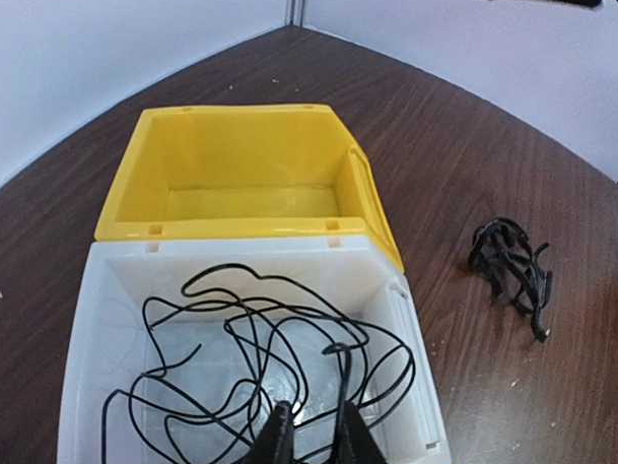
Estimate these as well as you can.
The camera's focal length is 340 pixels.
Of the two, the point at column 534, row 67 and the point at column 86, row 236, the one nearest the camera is the point at column 86, row 236.
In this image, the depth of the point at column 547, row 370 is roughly twenty-one centimetres.
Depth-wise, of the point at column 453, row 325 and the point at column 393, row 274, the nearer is the point at column 393, row 274.
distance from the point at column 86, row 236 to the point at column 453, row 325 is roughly thirty centimetres
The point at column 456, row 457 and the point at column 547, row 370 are eleven centimetres apart.
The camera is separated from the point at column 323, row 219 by seventeen centimetres.
